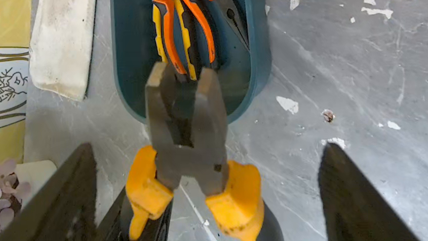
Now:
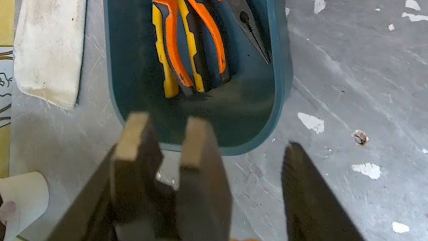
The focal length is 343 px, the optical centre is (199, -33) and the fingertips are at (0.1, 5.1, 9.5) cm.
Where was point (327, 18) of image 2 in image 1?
[300, 13]
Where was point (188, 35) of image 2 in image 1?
[183, 30]
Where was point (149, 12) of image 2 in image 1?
[149, 11]
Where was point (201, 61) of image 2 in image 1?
[194, 52]
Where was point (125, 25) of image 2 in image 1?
[129, 23]
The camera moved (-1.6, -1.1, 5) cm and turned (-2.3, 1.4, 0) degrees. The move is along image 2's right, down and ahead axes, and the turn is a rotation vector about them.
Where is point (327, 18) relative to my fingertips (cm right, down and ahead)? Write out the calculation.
In image 1: (300, 13)
Lens distortion: small
With the camera's turn undone = (300, 13) rotated by (2.3, -1.4, 0) degrees = (291, -1)
Shift in x = 291 - 327 = -36 px
Pixels from centre = 291 - 199 = 92 px
Depth = (focal length * move right - pixels from centre * move ahead) / shift = (343 * (-1.6) - 92 * 5) / (-36) = (-548.8 - 460) / (-36) = -1008.8 / (-36) = 28.0 cm
Right of the camera: about 10.4 cm
Down from the camera: about 3.9 cm
From the fingertips = (right, down, depth) - fingertips = (10.4, 3.9, 28.0) - (0.1, 5.1, 9.5) = (10.3, -1.2, 18.5) cm
Between the fingers? no
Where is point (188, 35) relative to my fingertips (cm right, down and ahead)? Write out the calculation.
In image 1: (183, 30)
Lens distortion: small
With the camera's turn undone = (183, 30) rotated by (2.3, -1.4, 0) degrees = (175, 16)
Shift in y = 16 - 35 = -19 px
Pixels from centre = 16 - (-33) = 49 px
Depth = (focal length * move down - pixels from centre * move ahead) / shift = (343 * (-1.1) - 49 * 5) / (-19) = (-377.3 - 245) / (-19) = -622.3 / (-19) = 32.8 cm
Right of the camera: about -1.1 cm
Down from the camera: about 6.1 cm
From the fingertips = (right, down, depth) - fingertips = (-1.1, 6.1, 32.8) - (0.1, 5.1, 9.5) = (-1.2, 1.0, 23.3) cm
Between the fingers? no
